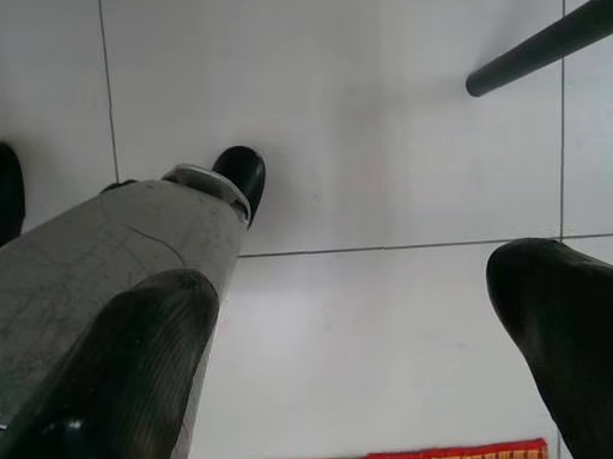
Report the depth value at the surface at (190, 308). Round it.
Approximately 3 in.
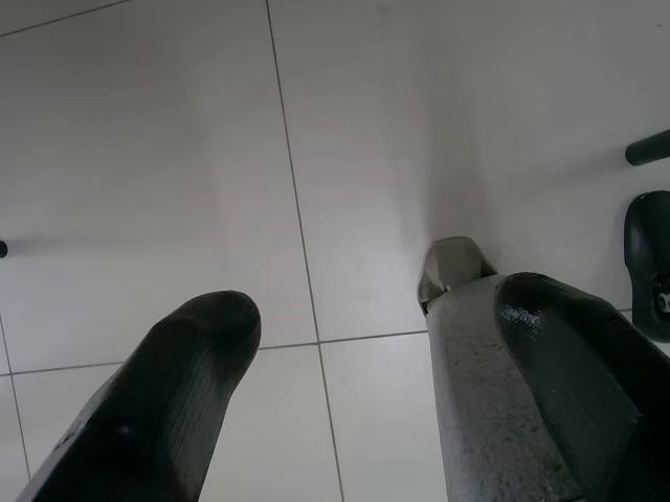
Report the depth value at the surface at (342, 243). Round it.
Approximately 24 in.
